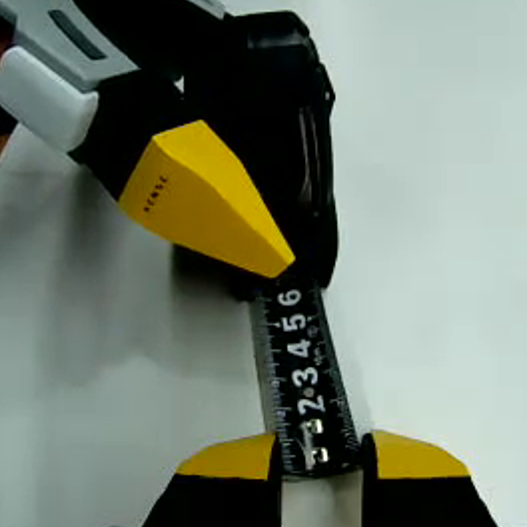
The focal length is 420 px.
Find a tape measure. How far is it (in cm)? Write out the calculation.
Position in the image: (304, 394)
Endpoints: (261, 387), (339, 367)
Apparent size = √((339 − 261)² + (387 − 367)²) = 81 px
Physical size ≈ 2.3 cm
Distance = focal length × physical size ÷ apparent size = 420 × 2.3 ÷ 81 = 11.9 cm
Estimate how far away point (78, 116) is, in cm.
9.4
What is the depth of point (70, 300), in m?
0.162
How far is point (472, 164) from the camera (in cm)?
19.7
